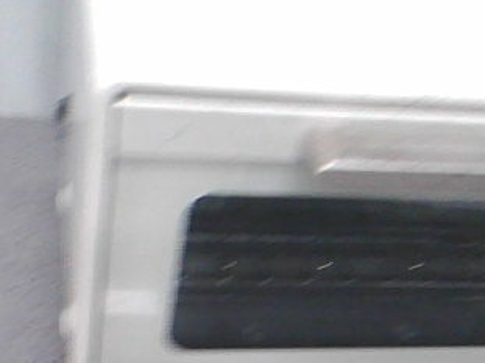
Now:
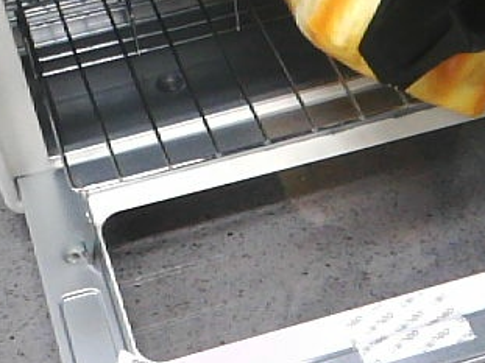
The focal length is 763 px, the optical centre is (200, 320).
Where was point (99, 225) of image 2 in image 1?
out of view
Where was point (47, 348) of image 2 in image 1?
out of view
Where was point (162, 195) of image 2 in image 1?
out of view
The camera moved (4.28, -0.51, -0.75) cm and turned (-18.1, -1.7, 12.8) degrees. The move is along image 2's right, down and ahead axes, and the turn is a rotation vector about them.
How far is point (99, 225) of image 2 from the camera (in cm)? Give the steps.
Same point in image 1: out of view, so can't triangulate
Depth: about 36.4 cm
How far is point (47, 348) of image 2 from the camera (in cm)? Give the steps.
Same point in image 1: out of view, so can't triangulate
Depth: about 37.3 cm
